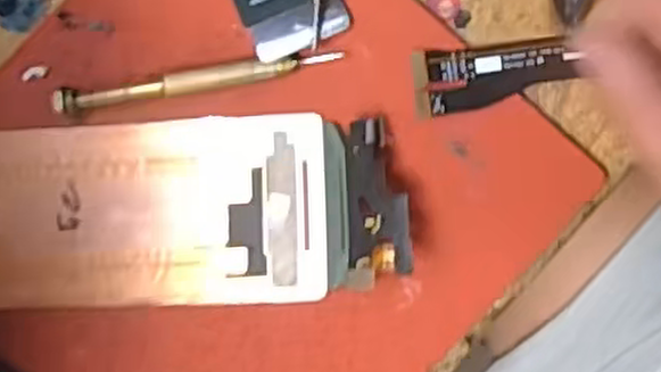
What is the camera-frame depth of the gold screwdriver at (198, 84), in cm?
32.8
